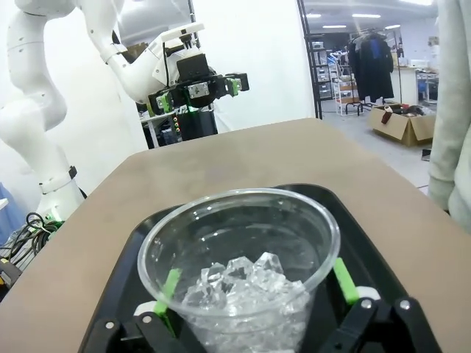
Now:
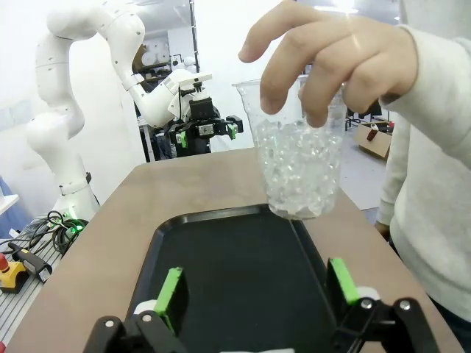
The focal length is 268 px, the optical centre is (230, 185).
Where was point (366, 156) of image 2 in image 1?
[381, 140]
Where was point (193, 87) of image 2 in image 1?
[181, 43]
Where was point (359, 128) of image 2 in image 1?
[372, 111]
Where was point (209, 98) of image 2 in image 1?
[201, 54]
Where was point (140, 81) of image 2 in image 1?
[121, 51]
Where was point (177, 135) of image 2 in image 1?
[158, 98]
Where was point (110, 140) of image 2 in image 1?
[110, 136]
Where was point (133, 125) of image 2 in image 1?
[134, 120]
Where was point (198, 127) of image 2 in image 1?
[187, 87]
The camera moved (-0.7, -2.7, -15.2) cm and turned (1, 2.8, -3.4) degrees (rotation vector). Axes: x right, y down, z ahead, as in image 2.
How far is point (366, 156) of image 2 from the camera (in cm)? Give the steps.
In image 1: (381, 140)
Lens distortion: too large to triangulate
Estimated depth ≈ 333.2 cm
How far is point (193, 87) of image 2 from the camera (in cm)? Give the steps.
In image 1: (181, 43)
Lens distortion: too large to triangulate
Estimated depth ≈ 56.6 cm
